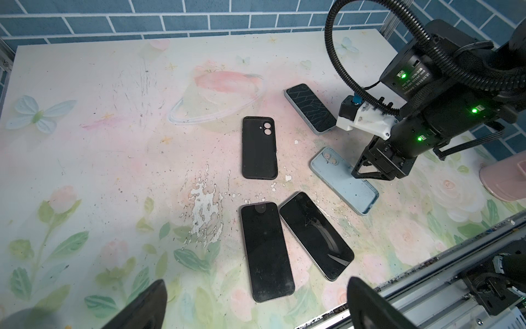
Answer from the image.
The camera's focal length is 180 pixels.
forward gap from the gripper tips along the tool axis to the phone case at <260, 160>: 12 in
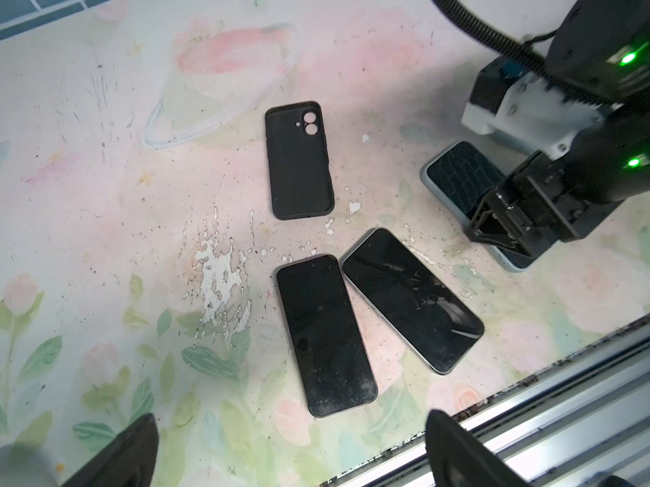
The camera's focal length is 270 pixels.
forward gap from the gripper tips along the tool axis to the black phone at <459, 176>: 11 in
